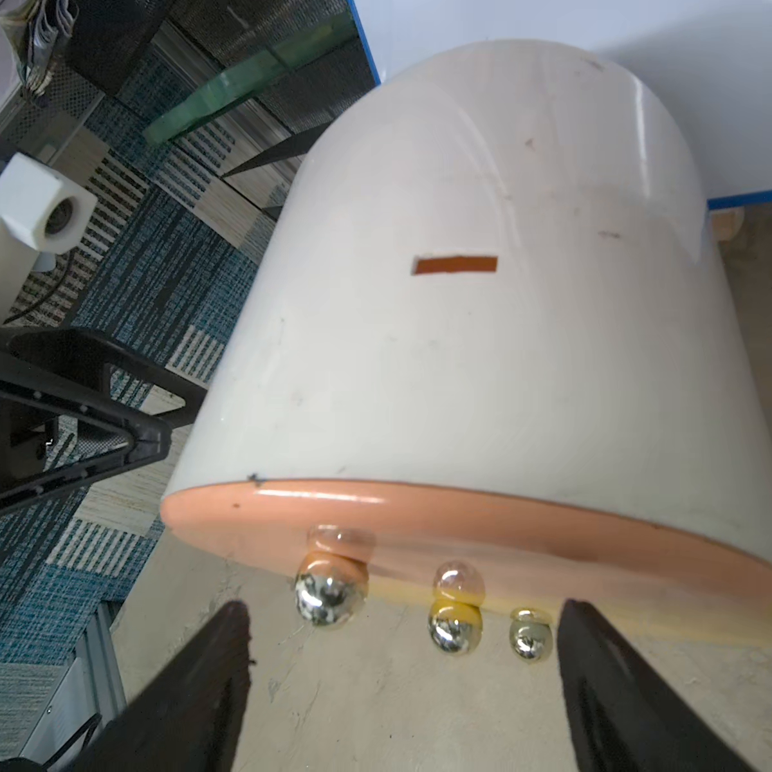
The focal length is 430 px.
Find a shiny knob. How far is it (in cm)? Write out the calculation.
Location: (332, 580)
Opposite edges: (293, 589), (367, 589)
Size in pixels = 367 − 293 = 74 px
True size ≈ 2.2 cm
Depth = focal length × true size ÷ size in pixels = 430 × 2.2 ÷ 74 = 12.8 cm
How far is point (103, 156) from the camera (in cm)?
59.9
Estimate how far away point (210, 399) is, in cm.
14.7
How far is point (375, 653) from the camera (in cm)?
35.9
